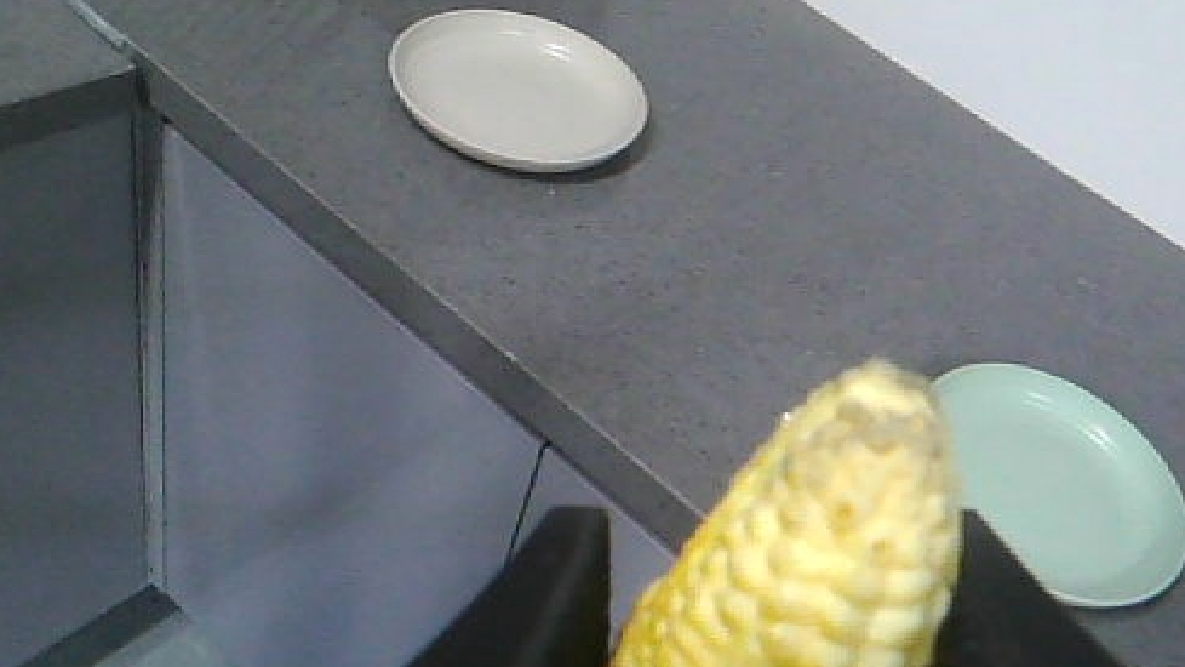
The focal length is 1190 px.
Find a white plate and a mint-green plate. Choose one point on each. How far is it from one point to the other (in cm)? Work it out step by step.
White plate: at (517, 90), depth ~ 95.9 cm
Mint-green plate: at (1089, 505), depth ~ 82.2 cm
Offset in the image plane ~ 52.2 cm
Depth offset = 95.9 - 82.2 = 13.7 cm
Straight-line distance = sqrt(offset in the image plane**2 + depth offset**2) = sqrt(52.2**2 + 13.7**2) = 54.0 cm
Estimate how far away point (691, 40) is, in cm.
111.3
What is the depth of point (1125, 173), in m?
1.126
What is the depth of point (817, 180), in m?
1.013
